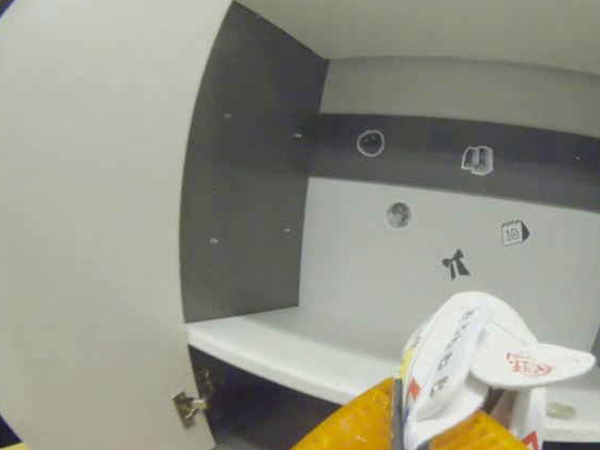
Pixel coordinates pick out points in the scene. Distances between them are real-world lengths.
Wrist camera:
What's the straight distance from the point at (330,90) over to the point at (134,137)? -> 14.5 in
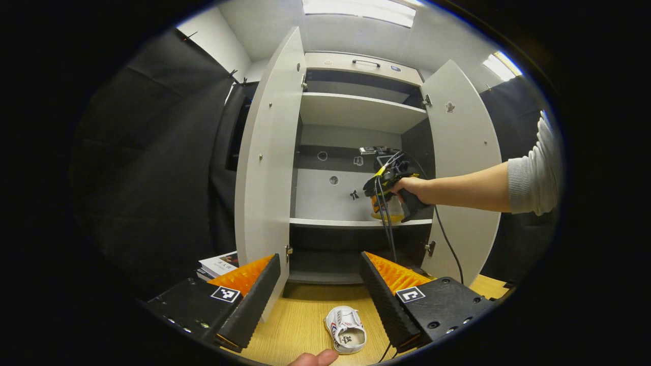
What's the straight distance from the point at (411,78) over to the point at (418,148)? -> 13.8 in
